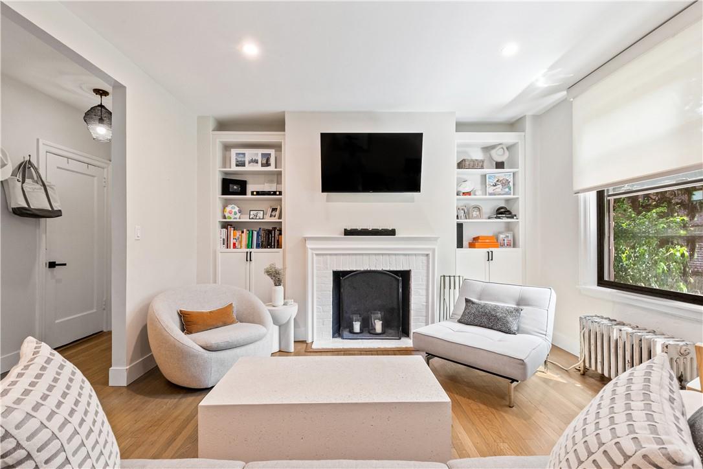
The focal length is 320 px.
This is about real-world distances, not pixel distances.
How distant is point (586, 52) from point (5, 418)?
3610 mm

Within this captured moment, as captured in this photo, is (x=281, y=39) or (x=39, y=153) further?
(x=39, y=153)

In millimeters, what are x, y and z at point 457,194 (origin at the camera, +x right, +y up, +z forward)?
(1324, 495, 4008)

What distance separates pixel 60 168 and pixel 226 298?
229 cm

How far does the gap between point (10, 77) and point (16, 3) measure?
1.62 metres

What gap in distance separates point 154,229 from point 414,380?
2606mm

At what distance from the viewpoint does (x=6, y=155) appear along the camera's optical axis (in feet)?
8.89

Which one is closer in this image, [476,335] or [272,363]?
[272,363]

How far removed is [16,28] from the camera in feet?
7.47

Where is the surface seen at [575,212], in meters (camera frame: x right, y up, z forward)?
(2.23, 0.22, 3.21)

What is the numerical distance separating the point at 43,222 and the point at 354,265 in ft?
10.3

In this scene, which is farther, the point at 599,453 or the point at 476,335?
the point at 476,335

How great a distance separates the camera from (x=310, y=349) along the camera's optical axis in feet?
11.1

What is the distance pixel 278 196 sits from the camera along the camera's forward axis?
3.86 meters

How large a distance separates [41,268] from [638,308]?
5.34 m

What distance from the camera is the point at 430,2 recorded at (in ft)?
6.45

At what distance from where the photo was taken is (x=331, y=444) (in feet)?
4.71

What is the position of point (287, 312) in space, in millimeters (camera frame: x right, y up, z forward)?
(-648, -784, 3240)

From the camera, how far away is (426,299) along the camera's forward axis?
3652 mm

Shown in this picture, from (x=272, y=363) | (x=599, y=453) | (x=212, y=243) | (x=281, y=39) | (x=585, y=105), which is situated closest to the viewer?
(x=599, y=453)

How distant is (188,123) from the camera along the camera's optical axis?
3592 mm

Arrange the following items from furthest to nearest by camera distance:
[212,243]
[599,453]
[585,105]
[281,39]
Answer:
1. [212,243]
2. [585,105]
3. [281,39]
4. [599,453]

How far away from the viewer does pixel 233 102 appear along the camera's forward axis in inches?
135
